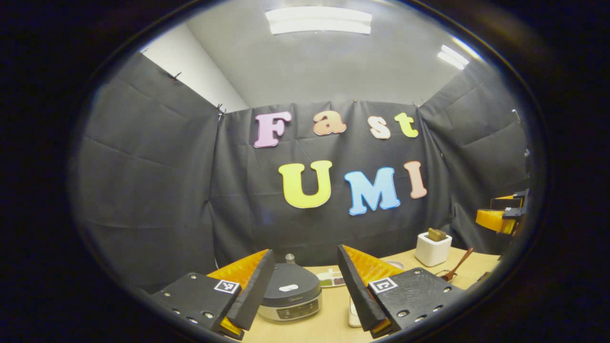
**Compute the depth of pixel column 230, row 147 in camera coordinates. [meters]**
About 1.090 meters.

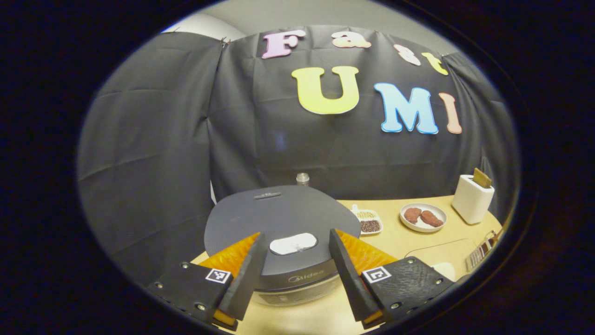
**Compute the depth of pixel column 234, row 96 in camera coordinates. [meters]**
About 0.726 meters.

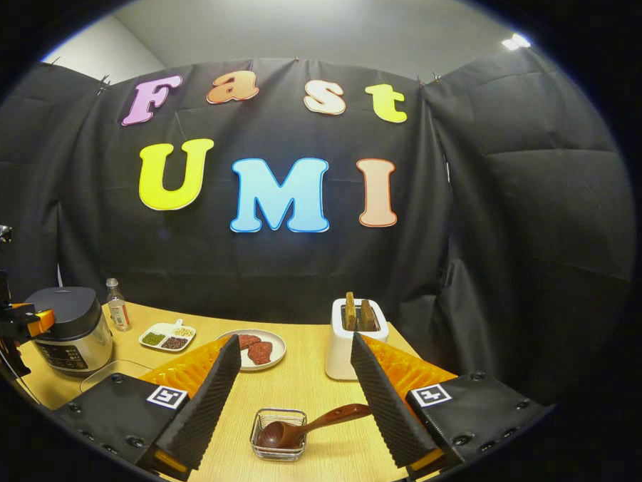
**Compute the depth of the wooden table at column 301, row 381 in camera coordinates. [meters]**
About 0.440 meters.

